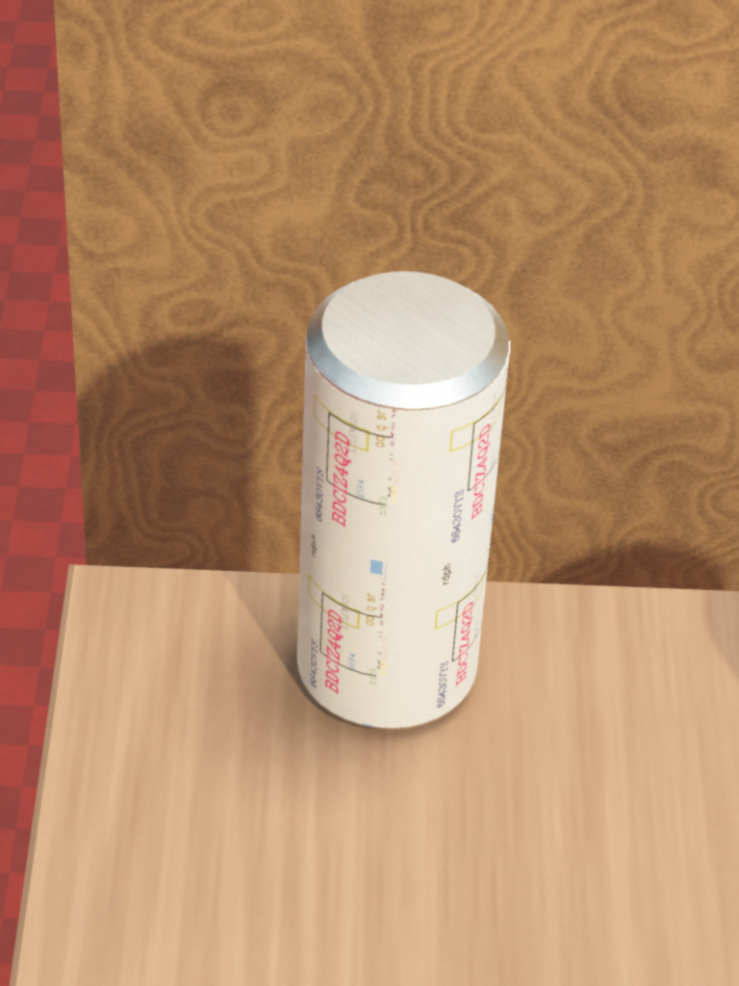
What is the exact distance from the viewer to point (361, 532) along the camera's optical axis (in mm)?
681

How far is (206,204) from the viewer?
2.703 feet

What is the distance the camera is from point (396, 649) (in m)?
0.710

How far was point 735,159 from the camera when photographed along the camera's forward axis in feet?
2.648

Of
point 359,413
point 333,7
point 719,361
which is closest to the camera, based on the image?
point 359,413

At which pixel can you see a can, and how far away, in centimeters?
(397, 495), 66.8 centimeters

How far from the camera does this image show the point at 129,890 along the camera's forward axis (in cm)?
69.6

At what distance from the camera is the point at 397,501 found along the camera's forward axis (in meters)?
0.669

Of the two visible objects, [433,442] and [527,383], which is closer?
[433,442]

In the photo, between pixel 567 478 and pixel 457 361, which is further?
pixel 567 478

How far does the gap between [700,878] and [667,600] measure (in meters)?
0.105

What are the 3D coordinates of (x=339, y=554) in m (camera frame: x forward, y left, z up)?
(0.691, 0.008, -0.017)

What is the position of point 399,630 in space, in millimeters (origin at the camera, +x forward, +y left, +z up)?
(705, -8, -38)

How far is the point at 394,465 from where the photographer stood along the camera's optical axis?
660 mm

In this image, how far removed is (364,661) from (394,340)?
10.4cm

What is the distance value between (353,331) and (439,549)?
0.217ft

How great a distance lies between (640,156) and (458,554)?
0.179 meters

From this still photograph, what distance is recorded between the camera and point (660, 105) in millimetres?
793
